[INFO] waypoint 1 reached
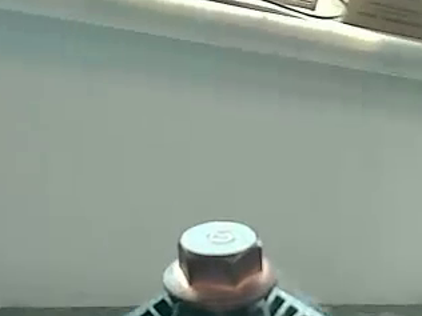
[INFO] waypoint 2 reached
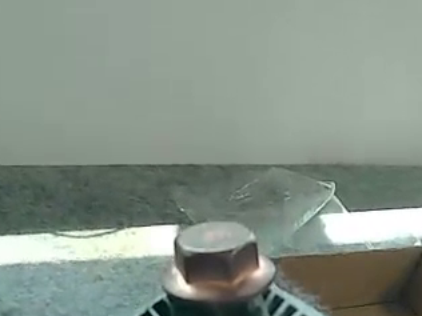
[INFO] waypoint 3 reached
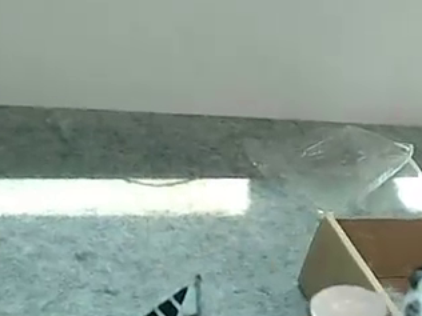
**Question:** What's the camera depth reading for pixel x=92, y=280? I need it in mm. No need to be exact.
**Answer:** 322 millimeters

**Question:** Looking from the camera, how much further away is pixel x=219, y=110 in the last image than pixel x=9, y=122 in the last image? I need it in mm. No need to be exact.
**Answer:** 92 millimeters

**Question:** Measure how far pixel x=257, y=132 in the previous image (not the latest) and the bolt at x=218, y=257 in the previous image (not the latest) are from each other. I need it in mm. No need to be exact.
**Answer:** 576 millimeters

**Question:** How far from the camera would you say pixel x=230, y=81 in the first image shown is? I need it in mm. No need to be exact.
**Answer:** 490 millimeters

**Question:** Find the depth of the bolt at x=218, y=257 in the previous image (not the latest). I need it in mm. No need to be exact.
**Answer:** 116 millimeters

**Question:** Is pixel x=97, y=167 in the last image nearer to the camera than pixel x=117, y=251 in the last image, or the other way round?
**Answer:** pixel x=117, y=251 in the last image

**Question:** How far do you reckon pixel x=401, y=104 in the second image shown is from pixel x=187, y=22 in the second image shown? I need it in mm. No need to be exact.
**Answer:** 300 millimeters

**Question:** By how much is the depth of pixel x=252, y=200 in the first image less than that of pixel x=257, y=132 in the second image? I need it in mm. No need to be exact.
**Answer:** 151 millimeters

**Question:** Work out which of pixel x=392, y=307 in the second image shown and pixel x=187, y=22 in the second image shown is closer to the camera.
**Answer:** pixel x=392, y=307 in the second image shown

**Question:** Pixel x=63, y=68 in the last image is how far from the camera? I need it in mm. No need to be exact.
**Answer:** 468 millimeters

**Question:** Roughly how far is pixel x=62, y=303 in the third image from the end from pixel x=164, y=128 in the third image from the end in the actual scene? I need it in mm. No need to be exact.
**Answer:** 177 millimeters

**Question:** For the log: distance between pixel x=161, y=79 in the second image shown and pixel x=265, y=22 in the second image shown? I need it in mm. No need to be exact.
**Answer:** 122 millimeters

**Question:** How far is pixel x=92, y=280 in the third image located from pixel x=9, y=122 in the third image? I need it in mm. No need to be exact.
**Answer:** 172 millimeters

